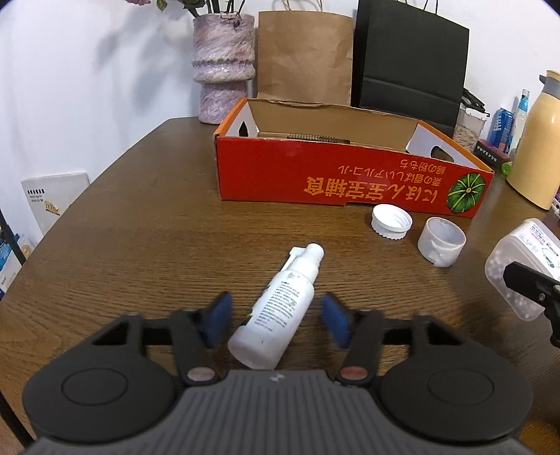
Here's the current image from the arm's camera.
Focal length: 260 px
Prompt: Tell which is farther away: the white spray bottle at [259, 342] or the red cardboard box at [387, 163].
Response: red cardboard box

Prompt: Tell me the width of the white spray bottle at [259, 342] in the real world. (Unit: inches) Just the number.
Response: 1.0

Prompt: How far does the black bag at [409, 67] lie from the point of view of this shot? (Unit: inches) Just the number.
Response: 16.1

